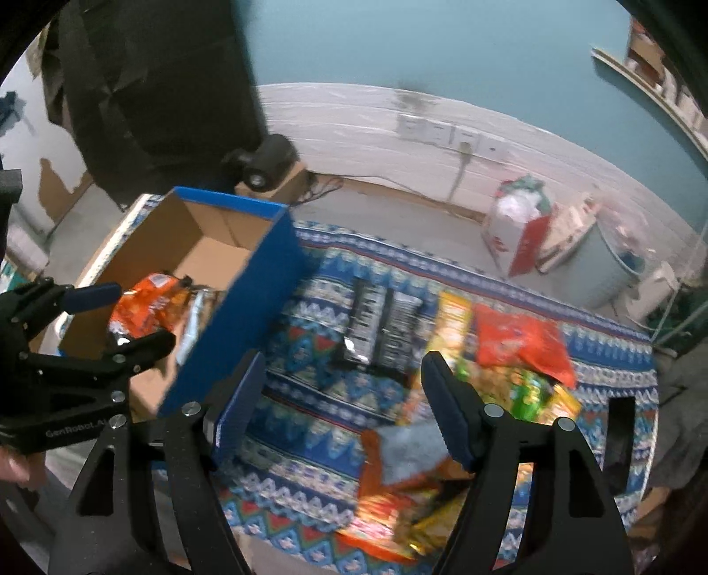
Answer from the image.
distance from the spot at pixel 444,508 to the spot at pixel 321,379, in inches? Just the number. 7.5
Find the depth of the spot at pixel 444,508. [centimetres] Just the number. 17.8
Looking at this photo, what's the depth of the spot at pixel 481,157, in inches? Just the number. 27.0
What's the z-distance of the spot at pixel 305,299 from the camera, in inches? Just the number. 13.1
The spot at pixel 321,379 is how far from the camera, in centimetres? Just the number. 28.2
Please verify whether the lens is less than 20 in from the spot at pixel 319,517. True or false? true
